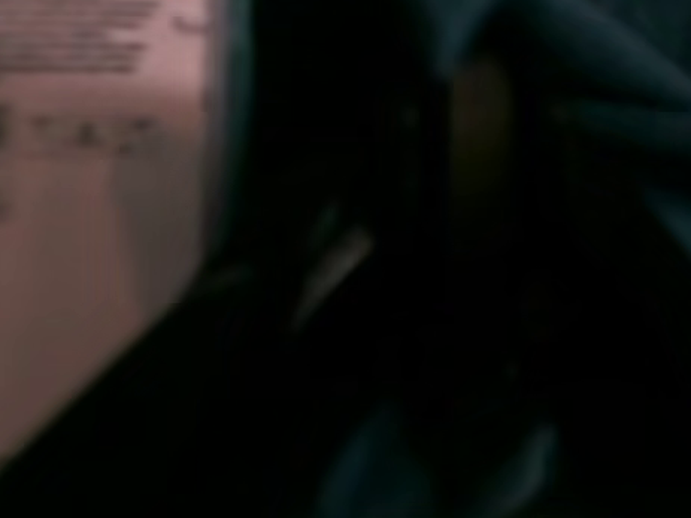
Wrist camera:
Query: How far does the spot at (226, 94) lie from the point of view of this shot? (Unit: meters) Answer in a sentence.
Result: Relative to the camera, the spot at (226, 94) sits at a depth of 0.148 meters.
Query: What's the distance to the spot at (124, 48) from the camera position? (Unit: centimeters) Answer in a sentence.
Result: From where the picture was taken, the spot at (124, 48) is about 14.2 centimeters away.
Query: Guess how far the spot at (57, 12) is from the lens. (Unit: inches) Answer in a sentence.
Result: The z-distance from the camera to the spot at (57, 12) is 5.6 inches.
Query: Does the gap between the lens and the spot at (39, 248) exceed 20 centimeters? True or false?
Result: False.
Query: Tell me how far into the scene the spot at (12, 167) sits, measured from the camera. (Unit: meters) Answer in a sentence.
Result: The distance between the lens and the spot at (12, 167) is 0.141 meters.
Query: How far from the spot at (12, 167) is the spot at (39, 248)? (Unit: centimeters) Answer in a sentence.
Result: Going straight from the spot at (39, 248) to the spot at (12, 167) covers 1.4 centimeters.
